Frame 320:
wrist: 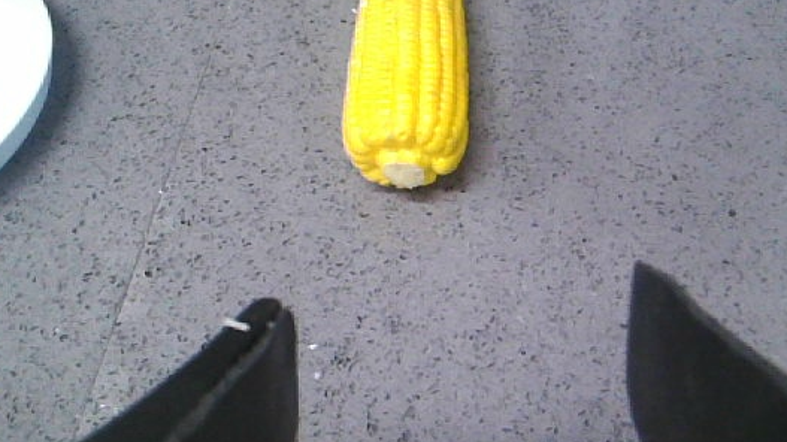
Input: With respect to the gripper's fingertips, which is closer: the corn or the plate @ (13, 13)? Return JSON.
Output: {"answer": "corn"}
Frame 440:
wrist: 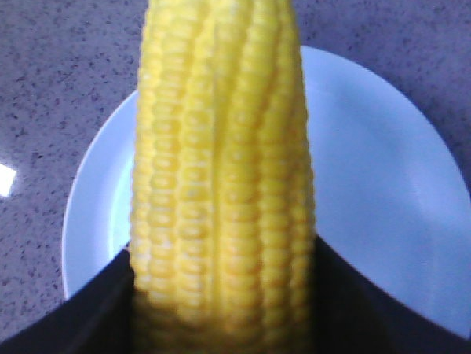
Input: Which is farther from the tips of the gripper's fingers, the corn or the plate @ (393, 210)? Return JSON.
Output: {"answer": "plate"}
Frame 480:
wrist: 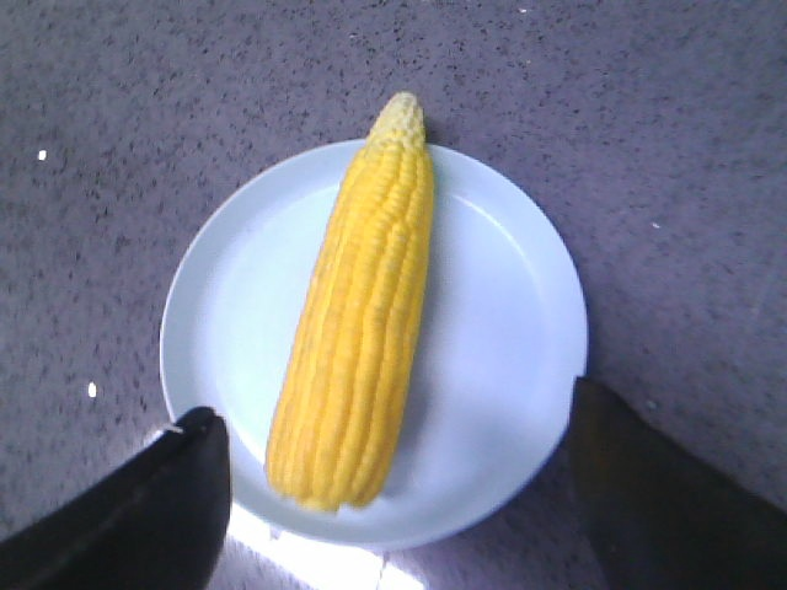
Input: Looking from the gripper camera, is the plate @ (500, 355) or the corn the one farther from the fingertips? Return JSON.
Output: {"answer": "plate"}
